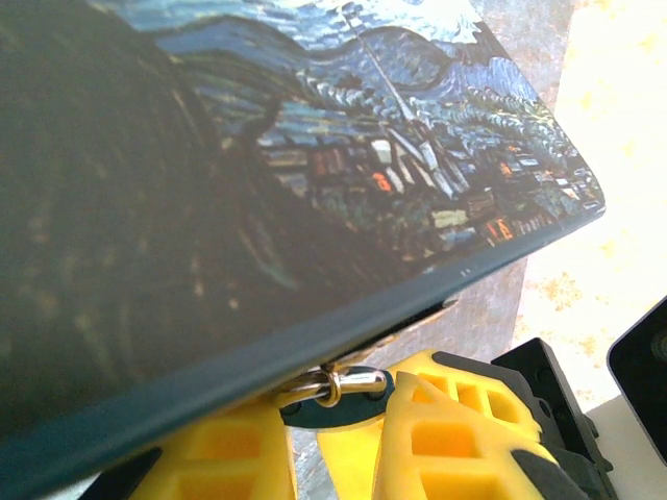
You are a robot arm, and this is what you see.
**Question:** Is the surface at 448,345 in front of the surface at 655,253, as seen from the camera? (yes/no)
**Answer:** Yes.

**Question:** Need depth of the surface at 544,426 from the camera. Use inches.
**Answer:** 5.2 inches.

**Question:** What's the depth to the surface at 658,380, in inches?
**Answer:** 4.7 inches.

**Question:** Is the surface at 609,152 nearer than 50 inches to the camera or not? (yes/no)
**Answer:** Yes.

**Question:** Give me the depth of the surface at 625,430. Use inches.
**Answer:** 5.3 inches.

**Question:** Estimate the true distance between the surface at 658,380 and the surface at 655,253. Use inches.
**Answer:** 21.3 inches.

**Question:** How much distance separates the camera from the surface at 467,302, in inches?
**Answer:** 17.0 inches.

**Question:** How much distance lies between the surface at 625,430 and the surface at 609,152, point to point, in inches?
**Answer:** 22.6 inches.

